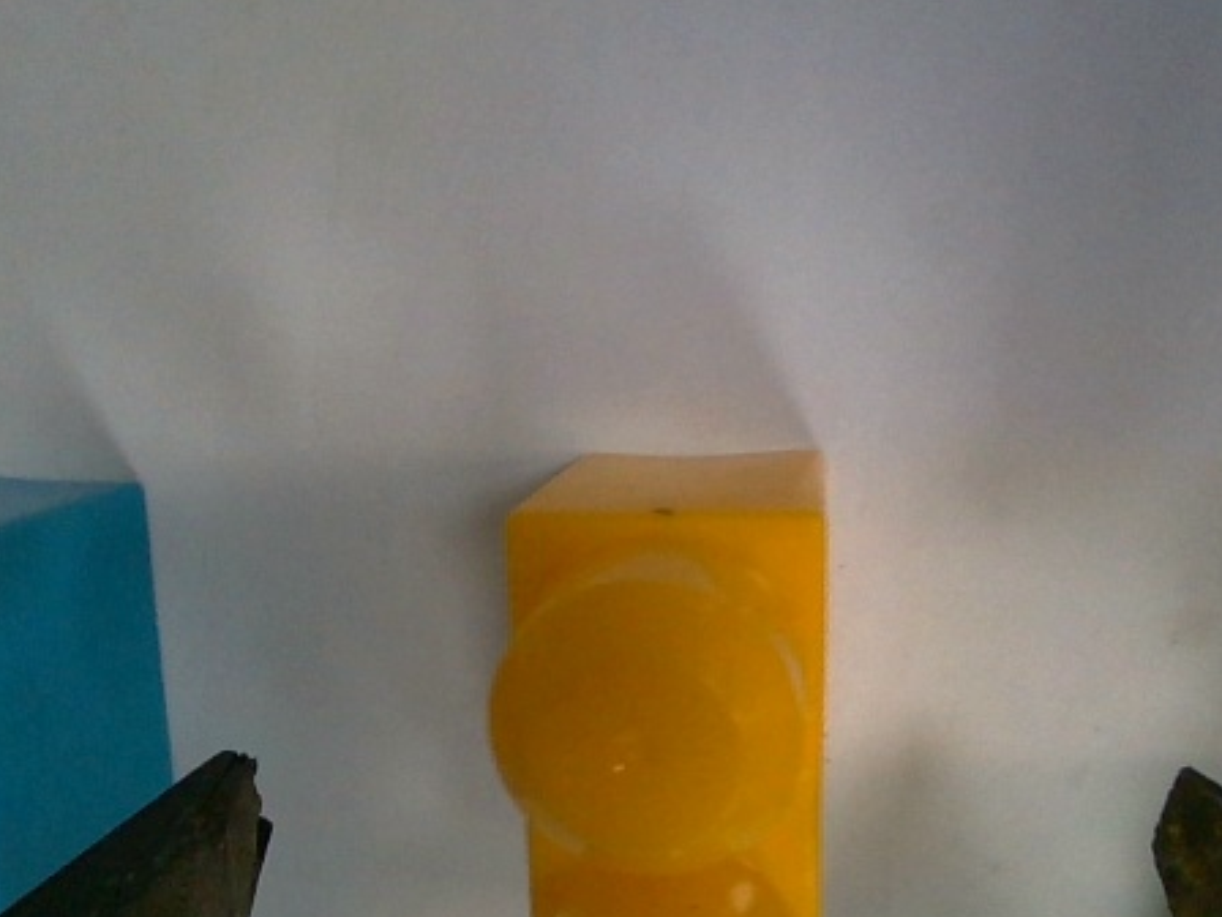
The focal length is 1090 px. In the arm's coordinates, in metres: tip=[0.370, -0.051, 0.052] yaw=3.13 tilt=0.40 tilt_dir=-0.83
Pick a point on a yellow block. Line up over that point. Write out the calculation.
Yellow block: at (664, 814)
Where the gripper would land: (703, 794)
Error right in the picture ≈ -0.002 m
Error up in the picture ≈ 0.000 m
Picture right, in the arm's axes = (cos(yaw), sin(yaw)) = (cos(3.13), sin(3.13)) = (-1.000, 0.012)
Picture up, in the arm's axes = (-sin(yaw), cos(yaw)) = (-0.012, -1.000)
Move = error right × picture right + error up × picture up = -0.002 × (-1.000, 0.012) + 0.000 × (-0.012, -1.000) = (0.002, 0.000) m
Goal = tip + move = (0.370, -0.051) + (0.002, 0.000) = (0.372, -0.051) m
Length of the move = √(0.002² + 0.000²) = 0.002 m
Lined up to begin with (within 0.02 m)? 0.002 < 0.02, so yes
